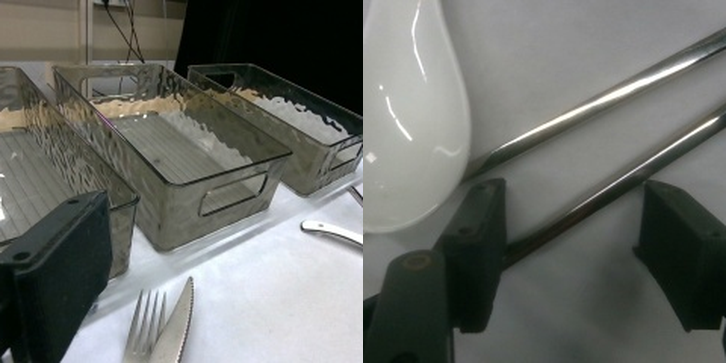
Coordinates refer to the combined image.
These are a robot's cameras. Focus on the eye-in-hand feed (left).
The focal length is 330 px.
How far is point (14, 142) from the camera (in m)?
0.369
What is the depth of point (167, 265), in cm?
28.0
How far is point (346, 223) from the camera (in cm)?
39.0
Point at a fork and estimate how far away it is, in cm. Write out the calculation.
Pixel: (144, 335)
Endpoints: (130, 324), (161, 332)
Span in pixels = sqrt((161 - 130)**2 + (332 - 324)**2) = 32 px
Real span ~ 2.2 cm
Distance from the camera = focal length * real span / span in pixels = 330 * 2.2 / 32 = 22.7 cm
